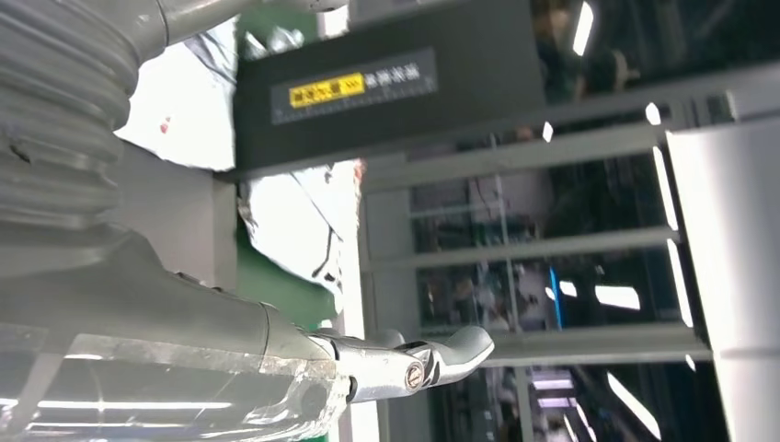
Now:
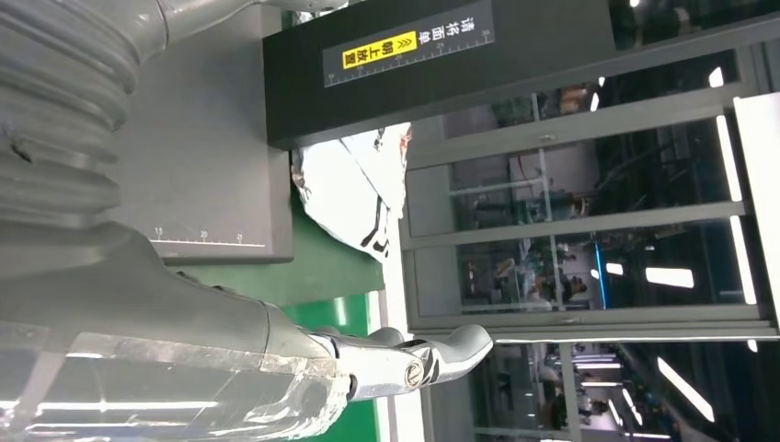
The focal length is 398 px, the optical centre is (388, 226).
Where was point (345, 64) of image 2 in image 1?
[293, 102]
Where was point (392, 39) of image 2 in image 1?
[339, 80]
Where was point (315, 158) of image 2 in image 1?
[263, 192]
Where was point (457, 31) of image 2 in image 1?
[402, 77]
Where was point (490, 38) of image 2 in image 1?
[433, 86]
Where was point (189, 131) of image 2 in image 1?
[125, 167]
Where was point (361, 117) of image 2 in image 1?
[309, 154]
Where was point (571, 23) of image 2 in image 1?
[507, 75]
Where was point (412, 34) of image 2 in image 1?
[358, 76]
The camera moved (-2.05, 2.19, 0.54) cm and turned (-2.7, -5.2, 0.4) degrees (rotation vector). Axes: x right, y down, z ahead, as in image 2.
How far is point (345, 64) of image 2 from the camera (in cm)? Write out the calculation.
Match in image 1: (293, 102)
Lens distortion: small
Corrected for the turn = (293, 102) rotated by (2.7, 5.2, -0.4) degrees = (328, 84)
Parallax in y = 84 - 64 = 20 px
Pixels from centre = 84 - 226 = -142 px
Depth = (focal length · move down - pixels from centre · move ahead) / parallax = (398 · 2.19 - (-142) · 0.54) / 20 = (871.62 - (-76.68)) / 20 = 948.3 / 20 = 47.4 cm
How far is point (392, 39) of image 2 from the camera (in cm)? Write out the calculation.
Match in image 1: (339, 80)
Lens distortion: small
Corrected for the turn = (339, 80) rotated by (2.7, 5.2, -0.4) degrees = (374, 60)
Parallax in y = 60 - 39 = 21 px
Pixels from centre = 60 - 226 = -166 px
Depth = (focal length · move down - pixels from centre · move ahead) / parallax = (398 · 2.19 - (-166) · 0.54) / 21 = (871.62 - (-89.64)) / 21 = 961.26 / 21 = 45.8 cm
